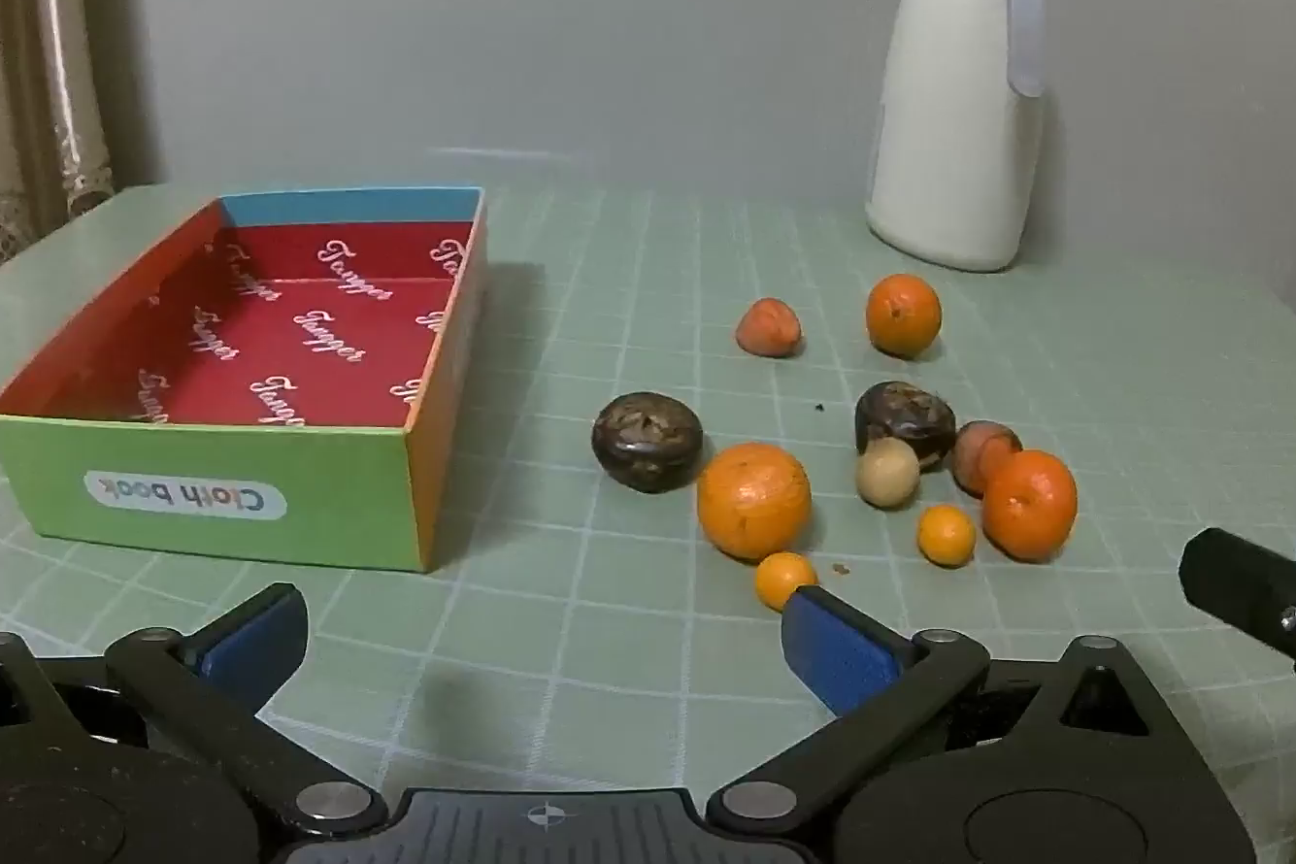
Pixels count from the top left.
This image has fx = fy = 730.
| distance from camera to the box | 12.7 inches |
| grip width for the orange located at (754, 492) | 1.5 inches |
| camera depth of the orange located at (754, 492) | 8.9 inches |
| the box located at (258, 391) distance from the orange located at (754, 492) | 8.9 inches |
